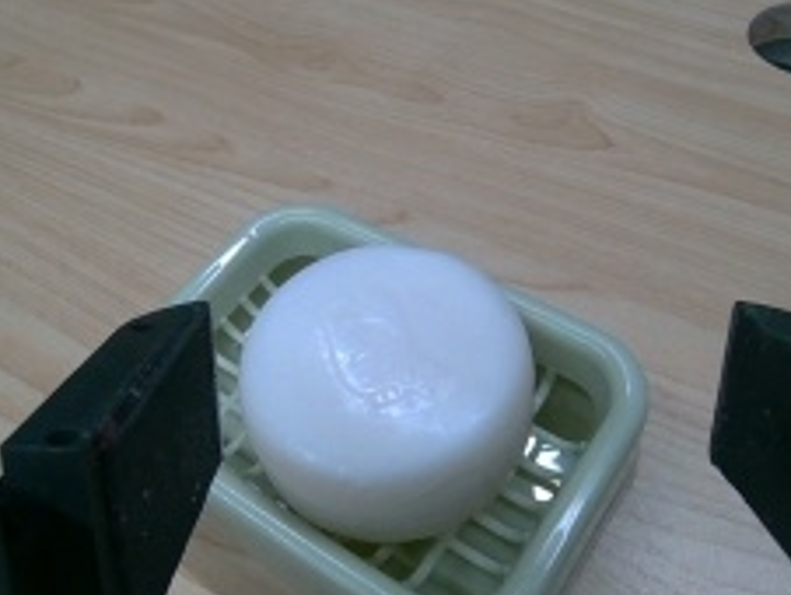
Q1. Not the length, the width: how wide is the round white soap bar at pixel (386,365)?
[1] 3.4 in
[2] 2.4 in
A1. 2

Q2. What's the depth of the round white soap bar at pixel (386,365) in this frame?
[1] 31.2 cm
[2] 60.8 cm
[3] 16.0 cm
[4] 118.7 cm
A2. 3

